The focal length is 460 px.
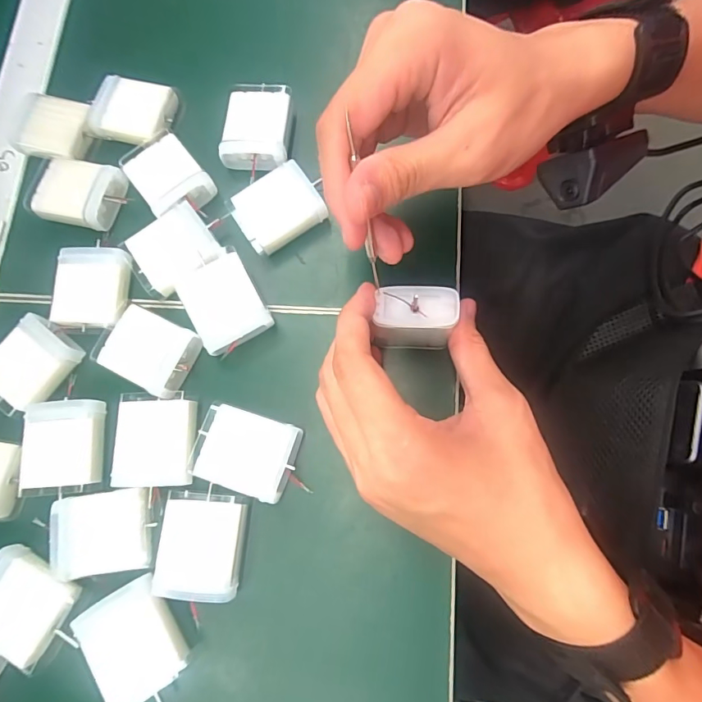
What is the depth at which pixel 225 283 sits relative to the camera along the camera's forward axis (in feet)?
0.861

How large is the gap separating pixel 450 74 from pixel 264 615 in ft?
0.885

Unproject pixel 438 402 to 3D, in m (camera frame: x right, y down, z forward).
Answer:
(0.049, 0.029, 0.257)

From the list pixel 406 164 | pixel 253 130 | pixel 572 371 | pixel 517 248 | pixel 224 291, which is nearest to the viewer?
pixel 406 164

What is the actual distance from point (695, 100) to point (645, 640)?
0.294m

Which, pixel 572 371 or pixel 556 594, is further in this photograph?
pixel 572 371

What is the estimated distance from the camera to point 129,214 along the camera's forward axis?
293 millimetres

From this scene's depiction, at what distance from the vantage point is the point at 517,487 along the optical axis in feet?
0.618

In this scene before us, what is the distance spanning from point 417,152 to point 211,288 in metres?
0.142

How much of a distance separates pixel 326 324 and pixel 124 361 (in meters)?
0.118

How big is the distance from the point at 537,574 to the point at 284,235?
218mm

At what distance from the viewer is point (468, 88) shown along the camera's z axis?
17.9 centimetres

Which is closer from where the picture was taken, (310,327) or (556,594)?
(556,594)

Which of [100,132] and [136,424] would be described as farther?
[100,132]

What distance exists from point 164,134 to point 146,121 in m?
0.017

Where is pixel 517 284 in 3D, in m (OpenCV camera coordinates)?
(0.152, -0.060, 0.419)

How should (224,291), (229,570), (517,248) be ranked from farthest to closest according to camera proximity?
(517,248) → (224,291) → (229,570)

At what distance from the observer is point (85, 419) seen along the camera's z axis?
0.843ft

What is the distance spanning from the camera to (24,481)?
0.823 ft

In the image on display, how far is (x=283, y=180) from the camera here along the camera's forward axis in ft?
0.920

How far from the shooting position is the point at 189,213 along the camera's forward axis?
0.282 meters

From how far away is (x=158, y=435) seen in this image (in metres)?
0.252

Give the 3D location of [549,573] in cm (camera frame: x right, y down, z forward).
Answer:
(8.3, 9.4, 19.2)
